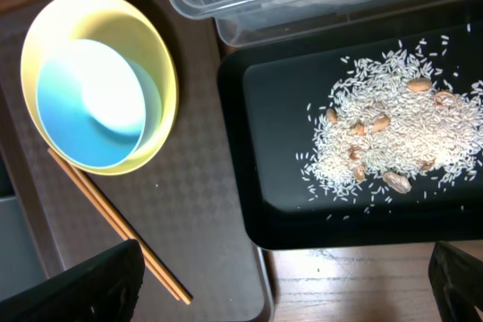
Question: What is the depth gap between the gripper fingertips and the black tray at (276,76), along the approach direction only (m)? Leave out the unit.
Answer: 0.217

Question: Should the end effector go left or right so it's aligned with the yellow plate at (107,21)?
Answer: left

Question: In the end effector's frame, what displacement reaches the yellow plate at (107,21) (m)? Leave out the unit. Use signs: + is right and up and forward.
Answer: [-0.183, +0.077, +0.258]

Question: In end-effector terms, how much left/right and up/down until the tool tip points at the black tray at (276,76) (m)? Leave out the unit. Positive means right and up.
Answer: [-0.007, +0.028]

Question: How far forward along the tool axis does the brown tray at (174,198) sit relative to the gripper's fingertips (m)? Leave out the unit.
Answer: 0.209

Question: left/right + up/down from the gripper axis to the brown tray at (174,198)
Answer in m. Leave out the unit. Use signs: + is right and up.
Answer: [-0.124, -0.105]

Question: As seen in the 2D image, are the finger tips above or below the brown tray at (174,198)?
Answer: below

